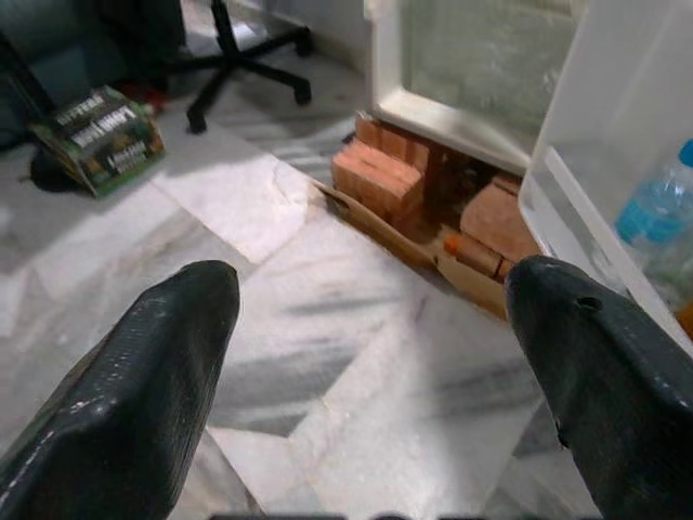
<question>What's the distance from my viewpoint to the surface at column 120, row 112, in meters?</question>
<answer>about 1.151m</answer>
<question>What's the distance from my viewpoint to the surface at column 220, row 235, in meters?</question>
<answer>about 1.068m</answer>
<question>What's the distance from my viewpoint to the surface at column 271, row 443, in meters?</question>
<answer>about 0.774m</answer>
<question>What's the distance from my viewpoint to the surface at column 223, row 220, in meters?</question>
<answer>about 1.097m</answer>
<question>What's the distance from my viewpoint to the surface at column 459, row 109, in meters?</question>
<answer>about 0.902m</answer>
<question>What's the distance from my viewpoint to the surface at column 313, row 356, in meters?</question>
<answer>about 0.864m</answer>
